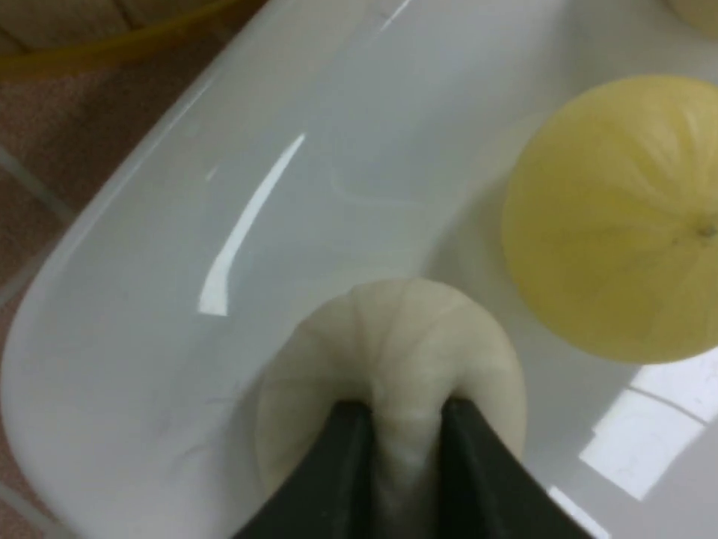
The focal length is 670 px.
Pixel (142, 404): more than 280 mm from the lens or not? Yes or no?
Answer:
No
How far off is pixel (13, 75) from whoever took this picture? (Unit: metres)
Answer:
0.127
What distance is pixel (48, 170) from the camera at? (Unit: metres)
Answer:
0.133
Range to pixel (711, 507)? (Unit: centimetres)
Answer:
15.8
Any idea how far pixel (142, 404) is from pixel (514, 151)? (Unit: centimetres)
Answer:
9.0
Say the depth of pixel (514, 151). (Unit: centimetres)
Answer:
14.3
